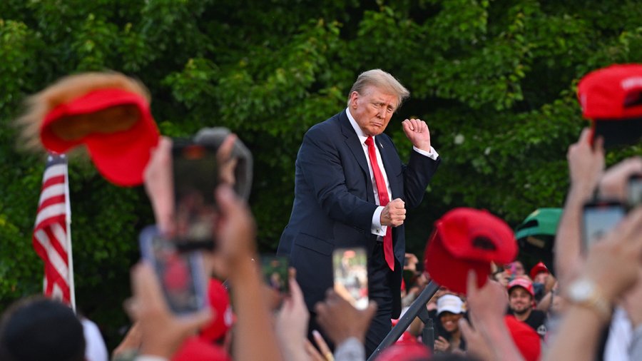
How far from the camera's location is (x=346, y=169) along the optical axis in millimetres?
11664

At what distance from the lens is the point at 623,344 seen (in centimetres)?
598

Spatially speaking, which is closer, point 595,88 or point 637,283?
point 637,283

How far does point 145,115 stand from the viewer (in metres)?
5.51

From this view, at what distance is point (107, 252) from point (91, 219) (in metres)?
0.72

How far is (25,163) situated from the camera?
24.8 metres

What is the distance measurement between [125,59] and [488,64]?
12.3 feet

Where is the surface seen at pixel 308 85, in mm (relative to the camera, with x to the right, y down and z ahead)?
(-125, -956, 23391)

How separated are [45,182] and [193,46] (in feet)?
38.5

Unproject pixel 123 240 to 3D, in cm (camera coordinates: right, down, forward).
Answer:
(-212, 65, 2494)

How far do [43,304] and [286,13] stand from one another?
794 inches

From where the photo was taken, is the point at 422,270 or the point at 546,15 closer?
the point at 422,270

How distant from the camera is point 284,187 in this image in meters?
25.8

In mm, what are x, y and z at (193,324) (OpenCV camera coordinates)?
(-235, 265, 4293)

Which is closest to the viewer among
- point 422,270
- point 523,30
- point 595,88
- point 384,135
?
point 595,88

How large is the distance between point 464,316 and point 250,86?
23.4 ft

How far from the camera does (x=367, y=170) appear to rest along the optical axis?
11766 millimetres

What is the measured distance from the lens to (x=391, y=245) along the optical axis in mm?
11797

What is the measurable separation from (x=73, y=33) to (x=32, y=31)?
1.61ft

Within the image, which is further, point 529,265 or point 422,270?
point 529,265

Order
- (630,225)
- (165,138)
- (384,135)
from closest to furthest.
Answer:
(630,225), (165,138), (384,135)

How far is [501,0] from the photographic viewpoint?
26.0m

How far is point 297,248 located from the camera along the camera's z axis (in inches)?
454
